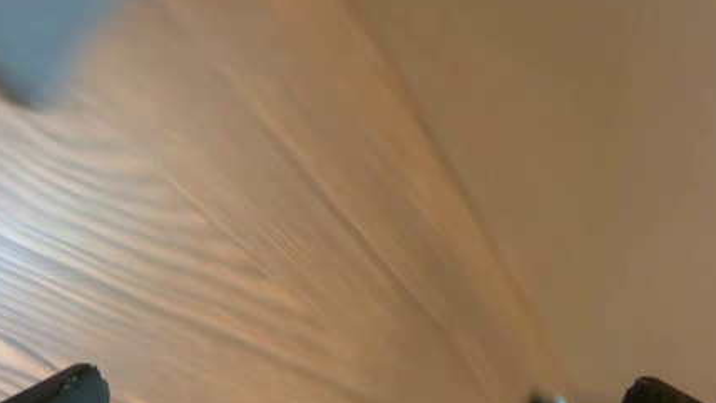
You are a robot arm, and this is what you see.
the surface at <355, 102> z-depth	503 millimetres
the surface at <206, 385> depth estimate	378 millimetres
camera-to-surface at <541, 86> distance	481 millimetres
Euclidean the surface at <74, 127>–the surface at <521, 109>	381 millimetres
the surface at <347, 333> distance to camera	499 millimetres
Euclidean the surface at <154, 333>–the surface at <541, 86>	372 millimetres
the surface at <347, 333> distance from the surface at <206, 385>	154 millimetres
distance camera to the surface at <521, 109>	516 millimetres
